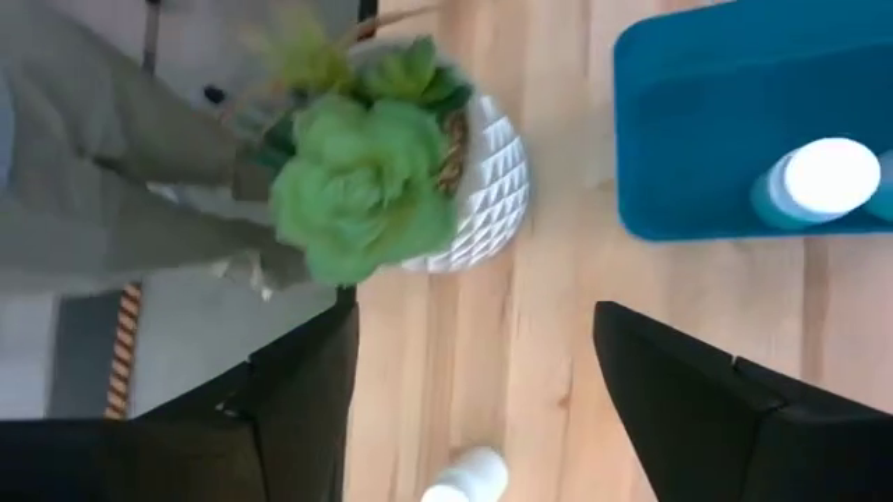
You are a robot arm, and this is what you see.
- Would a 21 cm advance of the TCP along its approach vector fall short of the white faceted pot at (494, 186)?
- no
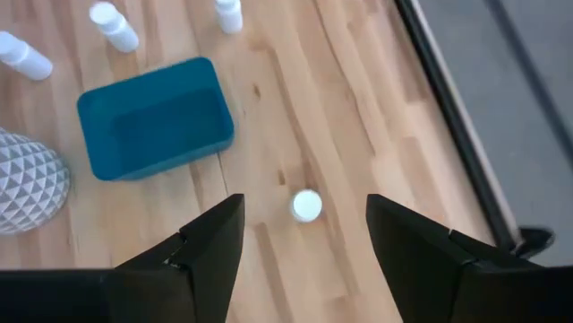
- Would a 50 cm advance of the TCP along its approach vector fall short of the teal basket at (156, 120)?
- no
